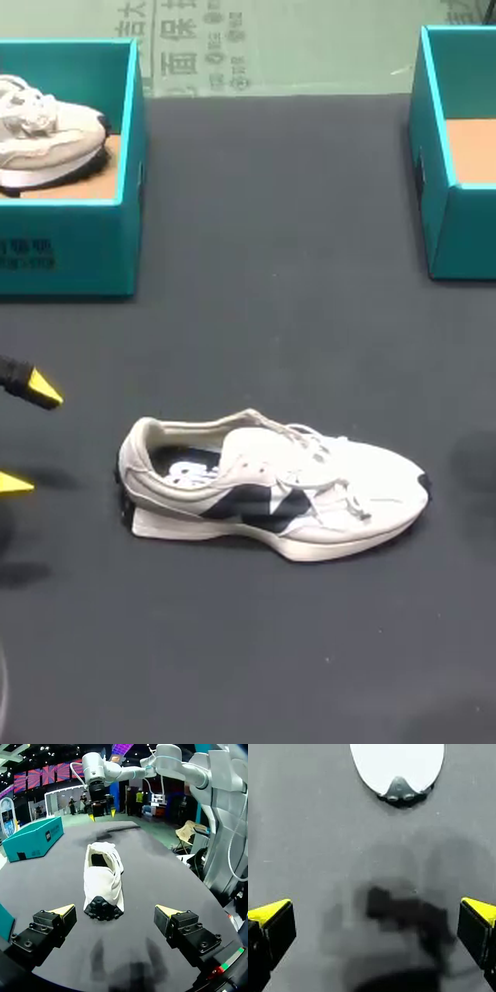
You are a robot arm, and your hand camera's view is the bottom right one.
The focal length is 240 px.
Depth reading at the spot at 442,859 (inches)?
=> 9.3
Depth reading at the spot at 397,825 (inches)?
=> 9.7
Depth reading at the spot at 388,853 (inches)?
=> 9.7
